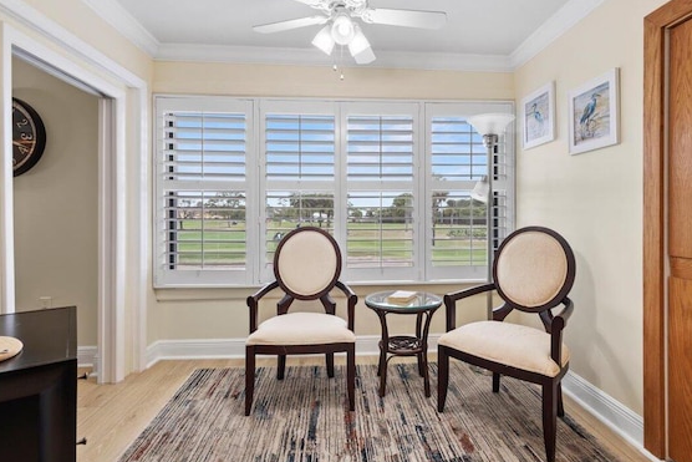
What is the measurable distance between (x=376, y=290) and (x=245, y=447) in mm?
1652

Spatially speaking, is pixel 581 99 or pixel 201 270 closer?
pixel 581 99

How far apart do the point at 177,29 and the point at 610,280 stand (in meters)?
3.35

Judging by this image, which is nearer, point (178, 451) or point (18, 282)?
point (178, 451)

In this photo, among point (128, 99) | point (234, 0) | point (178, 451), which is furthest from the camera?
point (128, 99)

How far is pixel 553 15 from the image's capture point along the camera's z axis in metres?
2.71

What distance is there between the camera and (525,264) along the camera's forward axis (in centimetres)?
255

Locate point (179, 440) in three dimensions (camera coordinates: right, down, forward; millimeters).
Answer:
(-878, 1108, 2239)

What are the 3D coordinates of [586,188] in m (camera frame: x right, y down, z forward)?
(1.51, -0.27, 2.49)

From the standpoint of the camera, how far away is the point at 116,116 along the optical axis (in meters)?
2.97

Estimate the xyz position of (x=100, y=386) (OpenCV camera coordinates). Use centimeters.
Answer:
(-172, 109, 298)

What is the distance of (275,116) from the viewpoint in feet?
11.2

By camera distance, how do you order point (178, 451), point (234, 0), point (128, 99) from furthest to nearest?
1. point (128, 99)
2. point (234, 0)
3. point (178, 451)

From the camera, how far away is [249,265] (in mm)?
3434

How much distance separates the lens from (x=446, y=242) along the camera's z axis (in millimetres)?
3472

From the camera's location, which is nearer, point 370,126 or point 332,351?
point 332,351

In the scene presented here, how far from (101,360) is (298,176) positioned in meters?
1.97

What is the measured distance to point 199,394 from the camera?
280cm

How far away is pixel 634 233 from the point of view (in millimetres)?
2098

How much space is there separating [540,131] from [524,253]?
1.06 m

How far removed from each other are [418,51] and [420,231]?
4.90ft

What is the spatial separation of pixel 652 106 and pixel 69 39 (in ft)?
10.2

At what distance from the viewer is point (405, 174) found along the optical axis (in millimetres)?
3443
